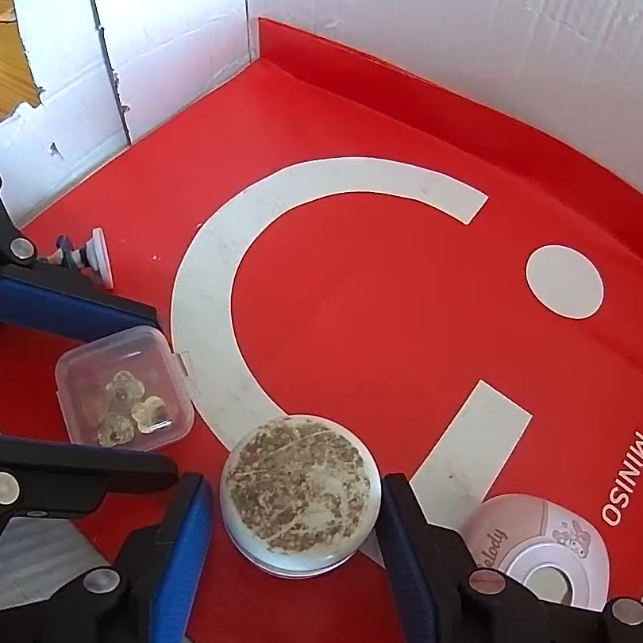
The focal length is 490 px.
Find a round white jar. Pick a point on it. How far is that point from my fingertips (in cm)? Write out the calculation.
Where the fingertips would meet: pixel (294, 497), depth ~ 12.9 cm
Round white jar: pixel (301, 496), depth ~ 9.8 cm
Forward = object depth - fingertip depth = 9.8 - 12.9 = -3.1 cm
Right of the fingertips ~ 0.1 cm
Down from the fingertips ~ -0.9 cm
Straight-line distance = sqrt(forward**2 + right**2 + down**2) = sqrt((-3.1)**2 + 0.1**2 + (-0.9)**2) = 3.2 cm
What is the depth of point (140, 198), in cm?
17.8
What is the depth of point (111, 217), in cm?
17.4
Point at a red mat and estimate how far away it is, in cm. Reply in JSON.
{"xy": [373, 301], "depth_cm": 15.6}
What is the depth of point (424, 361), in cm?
14.6
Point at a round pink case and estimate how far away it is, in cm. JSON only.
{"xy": [540, 549], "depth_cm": 9.4}
